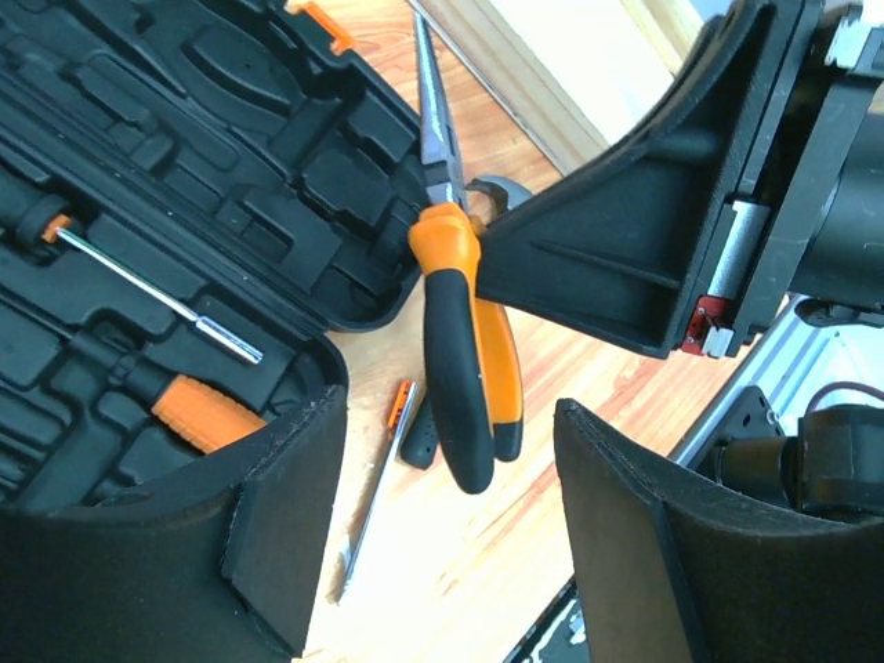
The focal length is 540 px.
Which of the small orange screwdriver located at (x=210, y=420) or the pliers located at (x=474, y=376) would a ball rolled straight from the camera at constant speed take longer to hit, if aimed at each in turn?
the small orange screwdriver

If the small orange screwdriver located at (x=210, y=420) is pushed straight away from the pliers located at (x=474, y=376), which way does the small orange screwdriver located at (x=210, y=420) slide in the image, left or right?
left

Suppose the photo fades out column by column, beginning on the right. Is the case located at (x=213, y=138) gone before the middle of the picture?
no

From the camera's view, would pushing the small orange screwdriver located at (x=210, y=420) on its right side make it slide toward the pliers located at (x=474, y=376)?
no

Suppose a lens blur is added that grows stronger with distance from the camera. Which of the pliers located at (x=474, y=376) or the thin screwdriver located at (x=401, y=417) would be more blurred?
the thin screwdriver

